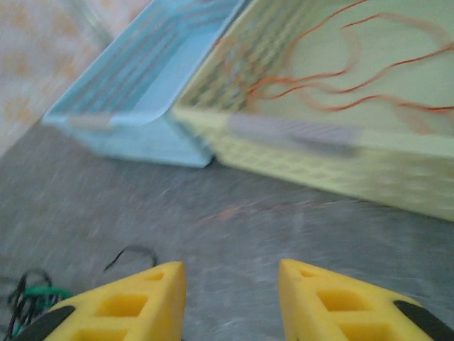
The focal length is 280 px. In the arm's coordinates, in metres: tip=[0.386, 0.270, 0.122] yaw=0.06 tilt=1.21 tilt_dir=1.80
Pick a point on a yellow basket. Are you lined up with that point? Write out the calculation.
Yellow basket: pixel (319, 163)
Spot straight below the gripper: (299, 332)
Gap right in the picture ≈ 0.037 m
Gap up in the picture ≈ 0.085 m
Picture right, in the arm's axes = (cos(yaw), sin(yaw)) = (cos(0.06), sin(0.06)) = (0.998, 0.060)
Picture up, in the arm's axes = (-sin(yaw), cos(yaw)) = (-0.060, 0.998)
Move = gap right × picture right + gap up × picture up = 0.037 × (0.998, 0.060) + 0.085 × (-0.060, 0.998) = (0.032, 0.087) m
Target = tip + move = (0.386, 0.270) + (0.032, 0.087) = (0.418, 0.357) m
Length of the move = √(0.032² + 0.087²) = 0.093 m
Lined up (within 0.02 m)? 0.093 ≥ 0.02, so no
